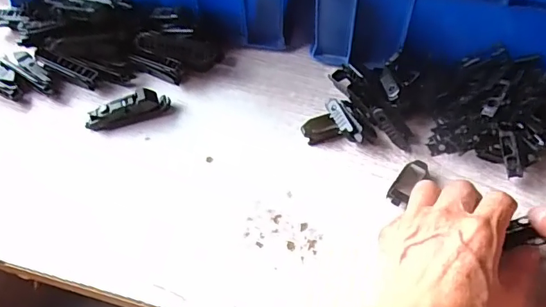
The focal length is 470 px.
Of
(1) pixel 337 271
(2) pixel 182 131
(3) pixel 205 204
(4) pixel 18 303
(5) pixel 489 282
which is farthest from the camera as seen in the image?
(4) pixel 18 303

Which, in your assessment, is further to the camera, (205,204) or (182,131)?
(182,131)

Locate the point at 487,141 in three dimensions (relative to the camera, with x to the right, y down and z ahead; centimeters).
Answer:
(18.7, -1.0, 41.3)

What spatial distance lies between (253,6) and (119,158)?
0.20 meters

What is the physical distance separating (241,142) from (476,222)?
21.9cm

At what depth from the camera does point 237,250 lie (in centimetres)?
38.5

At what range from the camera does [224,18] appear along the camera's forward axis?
19.10 inches

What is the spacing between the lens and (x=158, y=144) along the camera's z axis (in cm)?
44.6

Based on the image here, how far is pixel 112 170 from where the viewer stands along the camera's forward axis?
44.0cm

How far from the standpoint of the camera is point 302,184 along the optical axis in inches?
16.60

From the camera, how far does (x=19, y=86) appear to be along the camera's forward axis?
0.47 meters

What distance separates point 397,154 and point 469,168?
0.06m

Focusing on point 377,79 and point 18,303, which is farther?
point 18,303

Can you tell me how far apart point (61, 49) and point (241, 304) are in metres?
0.32

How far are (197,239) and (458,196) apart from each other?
207mm

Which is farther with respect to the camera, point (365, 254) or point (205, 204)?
point (205, 204)

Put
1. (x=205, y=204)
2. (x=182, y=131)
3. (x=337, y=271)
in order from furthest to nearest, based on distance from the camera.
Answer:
(x=182, y=131) → (x=205, y=204) → (x=337, y=271)

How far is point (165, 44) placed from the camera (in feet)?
1.52

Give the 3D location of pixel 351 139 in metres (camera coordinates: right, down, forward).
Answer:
(0.072, -0.013, 0.437)

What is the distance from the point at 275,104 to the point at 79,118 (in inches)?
7.56

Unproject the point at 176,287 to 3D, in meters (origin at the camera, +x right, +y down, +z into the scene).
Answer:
(-0.076, 0.105, 0.372)

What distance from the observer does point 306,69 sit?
49.6cm

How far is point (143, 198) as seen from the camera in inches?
16.63
